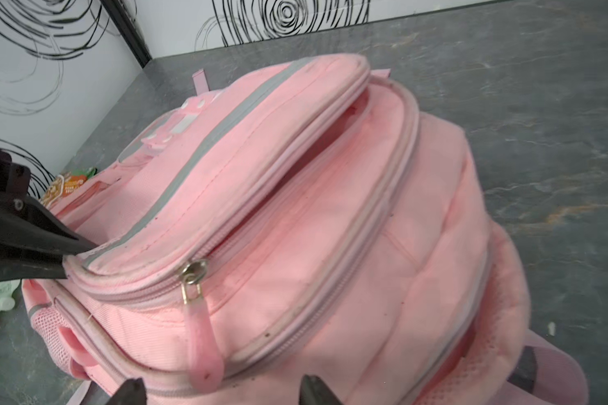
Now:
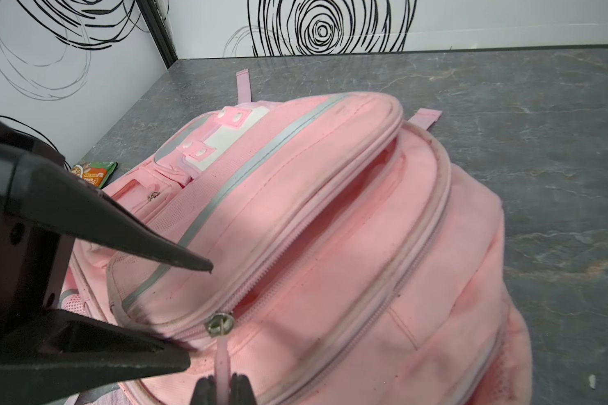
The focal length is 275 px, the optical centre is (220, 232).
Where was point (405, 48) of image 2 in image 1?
[369, 18]
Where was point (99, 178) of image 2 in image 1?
[78, 185]
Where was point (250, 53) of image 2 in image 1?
[220, 43]
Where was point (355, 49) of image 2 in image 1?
[321, 26]
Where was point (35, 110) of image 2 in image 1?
[13, 126]
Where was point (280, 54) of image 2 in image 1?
[249, 40]
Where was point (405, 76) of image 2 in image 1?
[369, 46]
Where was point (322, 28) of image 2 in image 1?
[286, 9]
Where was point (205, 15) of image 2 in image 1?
[172, 11]
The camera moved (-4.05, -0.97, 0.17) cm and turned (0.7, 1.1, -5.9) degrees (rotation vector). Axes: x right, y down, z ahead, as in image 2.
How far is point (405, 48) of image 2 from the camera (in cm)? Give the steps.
Same point in image 1: (369, 18)
Lens distortion: small, but non-square pixels can throw off triangulation
Estimated depth ≈ 47.1 cm
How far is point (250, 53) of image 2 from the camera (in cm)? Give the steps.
Same point in image 1: (220, 43)
Lens distortion: small, but non-square pixels can throw off triangulation
Estimated depth ≈ 65.0 cm
